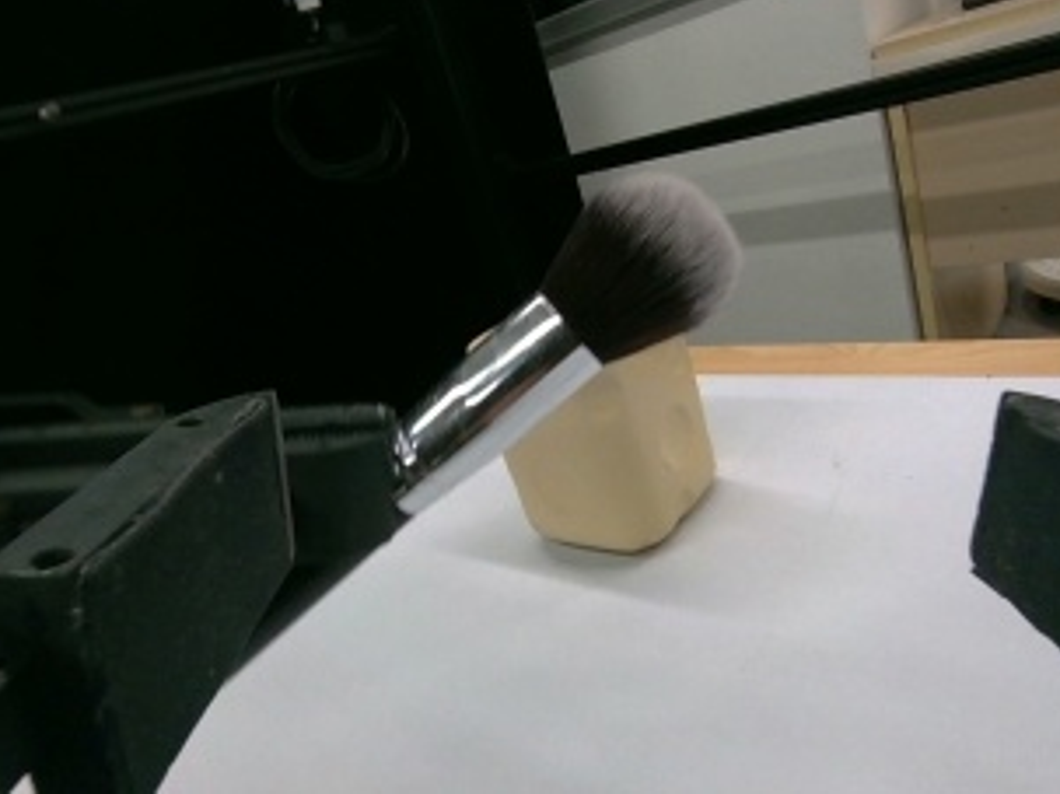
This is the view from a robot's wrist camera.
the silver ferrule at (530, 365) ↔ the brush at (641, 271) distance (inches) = 1
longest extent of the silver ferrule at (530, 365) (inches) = 2
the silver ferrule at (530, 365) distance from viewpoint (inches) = 6
